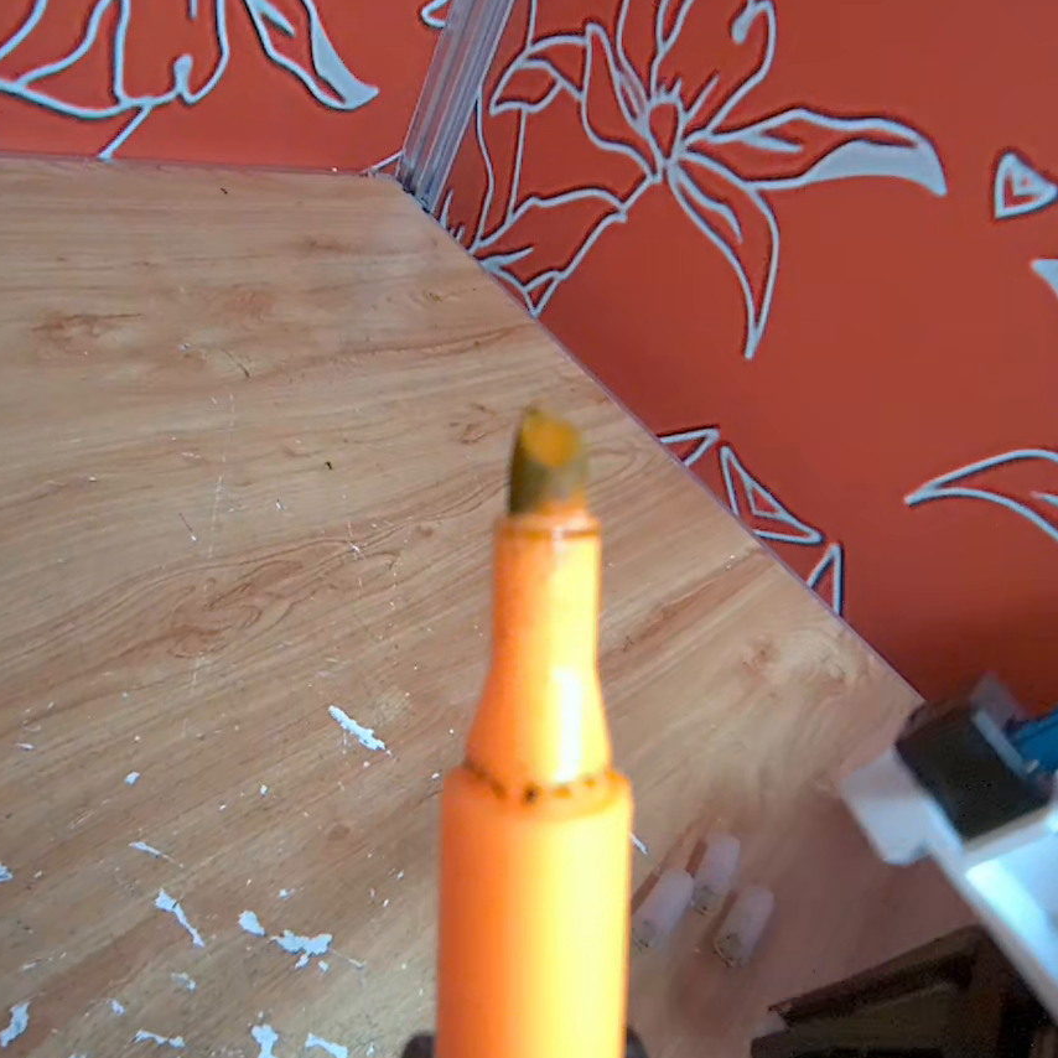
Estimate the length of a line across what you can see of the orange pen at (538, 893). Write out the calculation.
Physical size ≈ 1.5 cm
Edges: (441, 890), (629, 896)
Size in pixels = √((629 − 441)² + (896 − 890)²) = 188 px
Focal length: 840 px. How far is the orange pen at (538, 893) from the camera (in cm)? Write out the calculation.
Depth = focal length × physical size ÷ size in pixels = 840 × 1.5 ÷ 188 = 6.7 cm
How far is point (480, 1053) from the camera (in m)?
0.066
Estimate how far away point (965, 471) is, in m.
0.604
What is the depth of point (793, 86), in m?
0.599
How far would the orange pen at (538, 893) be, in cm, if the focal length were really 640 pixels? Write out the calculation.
Depth = focal length × physical size ÷ size in pixels = 640 × 1.5 ÷ 188 = 5.1 cm
